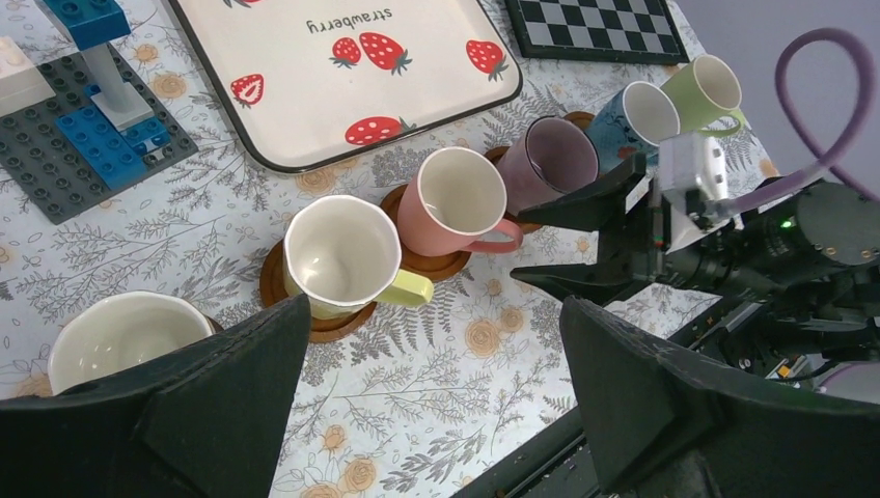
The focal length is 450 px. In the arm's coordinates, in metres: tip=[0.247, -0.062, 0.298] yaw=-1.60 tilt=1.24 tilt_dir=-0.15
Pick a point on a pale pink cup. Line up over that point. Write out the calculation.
Pale pink cup: at (454, 202)
Going straight down, the gripper lands at: (331, 374)
Gap right in the picture ≈ 0.100 m
Gap up in the picture ≈ 0.167 m
Picture right, in the arm's axes = (cos(yaw), sin(yaw)) = (cos(-1.60), sin(-1.60)) = (-0.029, -1.000)
Picture up, in the arm's axes = (-sin(yaw), cos(yaw)) = (1.000, -0.029)
Move = gap right × picture right + gap up × picture up = 0.100 × (-0.029, -1.000) + 0.167 × (1.000, -0.029) = (0.164, -0.105) m
New position = tip + move = (0.247, -0.062) + (0.164, -0.105) = (0.411, -0.167) m
Distance to move = √(0.164² + (-0.105)²) = 0.195 m
Already lined up (within 0.02 m)? 0.195 ≥ 0.02, so no
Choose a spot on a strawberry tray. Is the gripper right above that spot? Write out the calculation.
Strawberry tray: at (340, 75)
Going straight down, the gripper lands at: (331, 374)
Gap right in the picture ≈ -0.020 m, after correcting for the viewing angle (in raw pixels, the point is right of the landing spot)
Gap up in the picture ≈ 0.321 m
Picture right, in the arm's axes = (cos(yaw), sin(yaw)) = (cos(-1.60), sin(-1.60)) = (-0.029, -1.000)
Picture up, in the arm's axes = (-sin(yaw), cos(yaw)) = (1.000, -0.029)
Move = gap right × picture right + gap up × picture up = -0.020 × (-0.029, -1.000) + 0.321 × (1.000, -0.029) = (0.322, 0.011) m
New position = tip + move = (0.247, -0.062) + (0.322, 0.011) = (0.569, -0.051) m
Distance to move = √(0.322² + 0.011²) = 0.322 m
Lined up (within 0.02 m)? 0.322 ≥ 0.02, so no
